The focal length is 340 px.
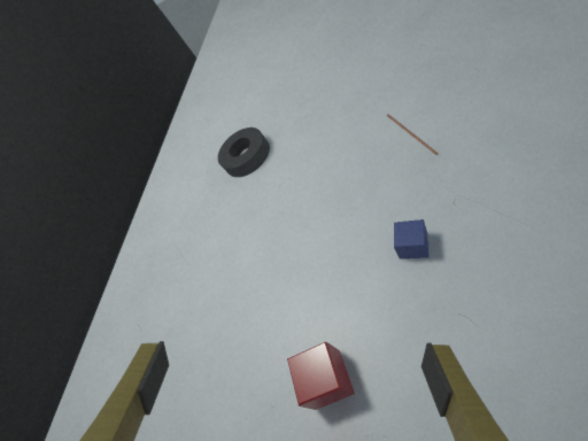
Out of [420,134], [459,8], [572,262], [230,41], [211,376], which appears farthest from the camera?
[230,41]

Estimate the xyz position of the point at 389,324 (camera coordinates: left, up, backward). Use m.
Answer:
(-0.074, -0.080, -0.264)

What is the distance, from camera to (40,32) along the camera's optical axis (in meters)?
0.614

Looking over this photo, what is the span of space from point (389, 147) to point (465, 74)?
0.113 metres

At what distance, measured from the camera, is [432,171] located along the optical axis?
317 millimetres

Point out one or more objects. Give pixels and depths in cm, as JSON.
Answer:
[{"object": "block", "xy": [410, 239], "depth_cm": 26.7}, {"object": "cube", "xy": [319, 377], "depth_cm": 23.5}]

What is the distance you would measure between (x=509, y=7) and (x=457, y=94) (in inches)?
5.28

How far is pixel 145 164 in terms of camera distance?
2.573 ft

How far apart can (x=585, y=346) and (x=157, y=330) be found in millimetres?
362

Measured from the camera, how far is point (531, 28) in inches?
13.86

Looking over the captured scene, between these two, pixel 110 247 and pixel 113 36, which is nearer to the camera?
pixel 110 247

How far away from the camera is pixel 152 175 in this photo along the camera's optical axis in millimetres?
536

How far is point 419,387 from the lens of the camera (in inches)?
9.23

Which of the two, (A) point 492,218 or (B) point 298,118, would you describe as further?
(B) point 298,118

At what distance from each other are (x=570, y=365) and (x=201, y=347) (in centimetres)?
28.6

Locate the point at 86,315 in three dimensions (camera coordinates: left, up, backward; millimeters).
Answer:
(372, -170, -613)

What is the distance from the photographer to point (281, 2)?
0.650m

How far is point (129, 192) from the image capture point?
73.4 centimetres
